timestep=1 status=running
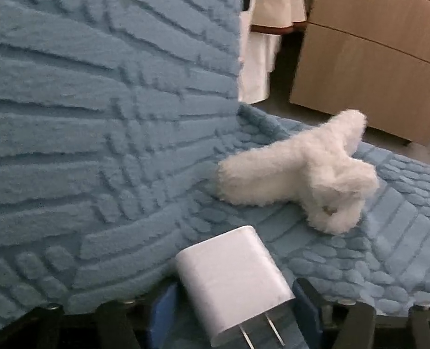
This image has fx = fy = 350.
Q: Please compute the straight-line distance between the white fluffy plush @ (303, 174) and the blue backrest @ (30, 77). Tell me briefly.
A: Looks like 5.6 in.
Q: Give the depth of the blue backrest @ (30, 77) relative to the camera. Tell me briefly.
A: Estimated at 2.8 in.
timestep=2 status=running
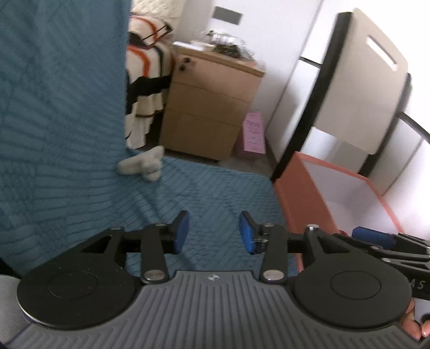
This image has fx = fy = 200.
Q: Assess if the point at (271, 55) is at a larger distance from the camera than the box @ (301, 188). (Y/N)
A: Y
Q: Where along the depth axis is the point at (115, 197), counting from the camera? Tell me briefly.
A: About 13.0 in.
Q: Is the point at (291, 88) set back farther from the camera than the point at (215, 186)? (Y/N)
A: Y
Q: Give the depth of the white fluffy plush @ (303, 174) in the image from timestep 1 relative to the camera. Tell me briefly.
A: 7.0 in.
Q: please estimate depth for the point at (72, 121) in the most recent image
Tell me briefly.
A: 7.8 in or so.
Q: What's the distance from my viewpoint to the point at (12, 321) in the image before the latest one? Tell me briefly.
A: Somewhere near 2.9 in.
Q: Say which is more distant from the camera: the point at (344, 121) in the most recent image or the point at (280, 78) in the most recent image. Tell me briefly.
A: I'd go with the point at (280, 78) in the most recent image.
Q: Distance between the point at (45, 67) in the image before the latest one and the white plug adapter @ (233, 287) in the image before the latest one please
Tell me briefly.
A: It comes to 4.1 in.
